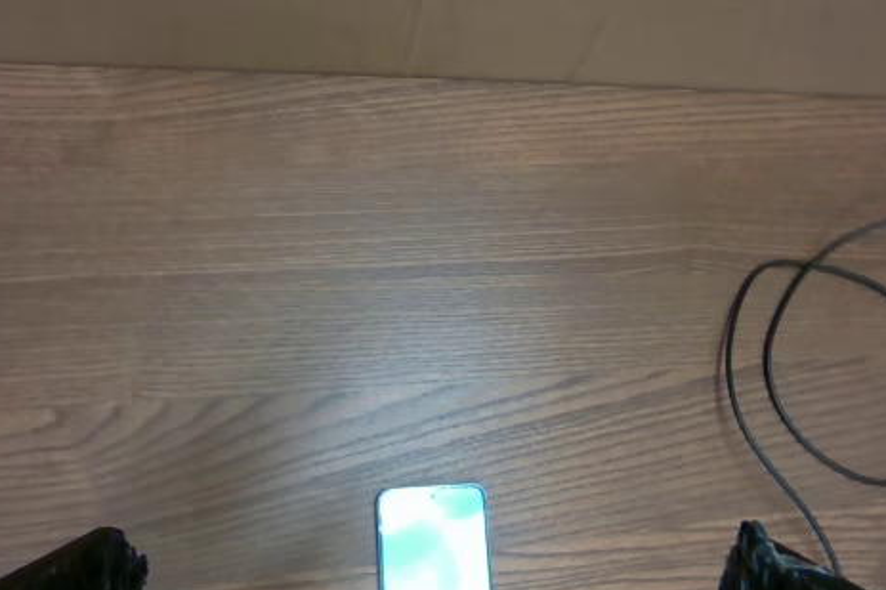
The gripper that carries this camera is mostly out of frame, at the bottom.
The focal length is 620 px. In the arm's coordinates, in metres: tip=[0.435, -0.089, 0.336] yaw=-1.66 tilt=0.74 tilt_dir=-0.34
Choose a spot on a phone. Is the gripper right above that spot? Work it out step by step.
Phone: pixel (434, 566)
Where the gripper would land: (326, 518)
Offset right in the picture ≈ 0.074 m
Offset up in the picture ≈ -0.032 m
Picture right, in the arm's axes = (cos(yaw), sin(yaw)) = (cos(-1.66), sin(-1.66)) = (-0.089, -0.996)
Picture up, in the arm's axes = (-sin(yaw), cos(yaw)) = (0.996, -0.089)
Move = offset right · picture right + offset up · picture up = 0.074 · (-0.089, -0.996) + (-0.032) · (0.996, -0.089) = (-0.038, -0.071) m
Target = tip + move = (0.435, -0.089) + (-0.038, -0.071) = (0.397, -0.160) m
Distance to move = √((-0.038)² + (-0.071)²) = 0.081 m
Lined up (within 0.02 m)? 0.081 ≥ 0.02, so no
